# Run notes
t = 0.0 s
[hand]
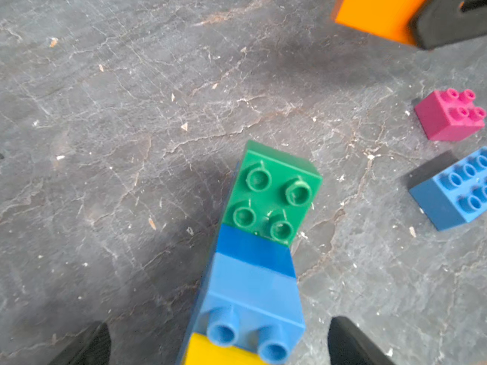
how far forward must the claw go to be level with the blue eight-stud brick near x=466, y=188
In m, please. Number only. 0.084
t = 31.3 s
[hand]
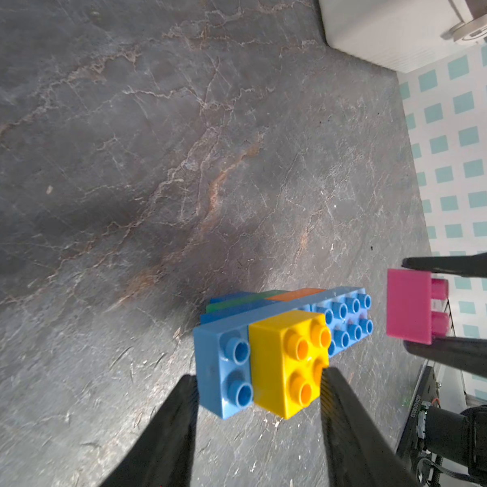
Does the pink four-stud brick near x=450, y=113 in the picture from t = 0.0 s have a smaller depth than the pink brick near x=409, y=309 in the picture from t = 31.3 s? No.
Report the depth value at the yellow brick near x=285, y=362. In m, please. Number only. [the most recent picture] 0.106
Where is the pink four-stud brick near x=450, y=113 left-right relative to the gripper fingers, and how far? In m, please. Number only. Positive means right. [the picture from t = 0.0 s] 0.176
